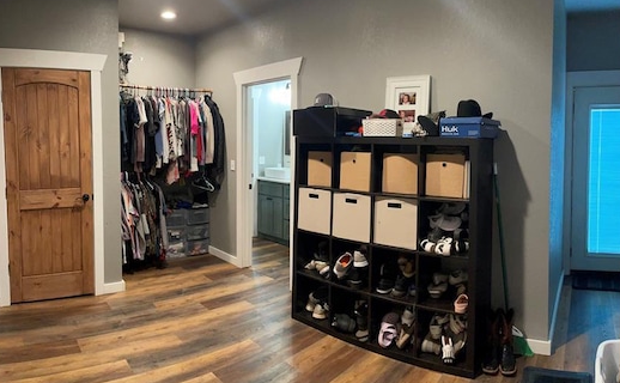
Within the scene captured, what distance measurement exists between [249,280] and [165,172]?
1610mm

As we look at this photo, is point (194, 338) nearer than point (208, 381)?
No

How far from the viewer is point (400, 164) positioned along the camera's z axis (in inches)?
125

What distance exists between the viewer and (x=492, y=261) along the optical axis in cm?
326

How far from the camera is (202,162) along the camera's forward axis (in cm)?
539

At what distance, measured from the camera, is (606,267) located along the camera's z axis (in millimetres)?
5162

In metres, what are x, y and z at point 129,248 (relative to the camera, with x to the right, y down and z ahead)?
(-1.87, 0.59, 5.10)

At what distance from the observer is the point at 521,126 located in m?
3.12

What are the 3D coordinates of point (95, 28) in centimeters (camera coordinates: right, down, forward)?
(-185, -141, 421)

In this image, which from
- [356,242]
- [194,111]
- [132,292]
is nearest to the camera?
[356,242]

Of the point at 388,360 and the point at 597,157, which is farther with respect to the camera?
the point at 597,157

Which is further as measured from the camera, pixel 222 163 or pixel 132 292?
pixel 222 163

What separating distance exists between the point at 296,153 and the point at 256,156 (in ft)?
10.6

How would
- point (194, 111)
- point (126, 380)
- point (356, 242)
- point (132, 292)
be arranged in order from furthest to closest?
point (194, 111), point (132, 292), point (356, 242), point (126, 380)

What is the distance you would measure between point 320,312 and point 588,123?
3503mm

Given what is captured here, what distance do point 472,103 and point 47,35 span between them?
3.42 m

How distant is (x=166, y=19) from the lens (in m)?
5.15

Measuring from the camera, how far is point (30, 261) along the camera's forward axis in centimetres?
416

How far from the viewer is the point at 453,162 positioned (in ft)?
9.70

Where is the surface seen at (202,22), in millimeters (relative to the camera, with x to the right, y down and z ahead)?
(-1145, -1811, 5234)

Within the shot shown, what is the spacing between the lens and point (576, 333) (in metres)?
3.61

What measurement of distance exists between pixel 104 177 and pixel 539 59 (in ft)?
11.8

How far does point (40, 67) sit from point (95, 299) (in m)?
2.01
